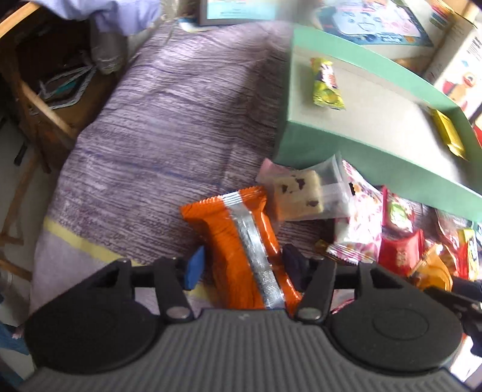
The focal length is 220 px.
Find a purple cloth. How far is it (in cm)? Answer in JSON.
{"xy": [144, 14], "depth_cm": 16.9}
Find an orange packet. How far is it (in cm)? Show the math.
Position in the image: (218, 218)
Endpoints: (211, 268), (278, 245)
Size in pixels = √((278 - 211)² + (268 - 245)²) = 71 px
True size ≈ 4.6 cm
Distance = focal length × true size / size in pixels = 220 × 4.6 / 71 = 14.3 cm
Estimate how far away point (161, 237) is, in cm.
16.8
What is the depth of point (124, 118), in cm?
20.6
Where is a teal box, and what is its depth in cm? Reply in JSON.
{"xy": [385, 132], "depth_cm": 24.8}
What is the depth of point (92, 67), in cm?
53.1
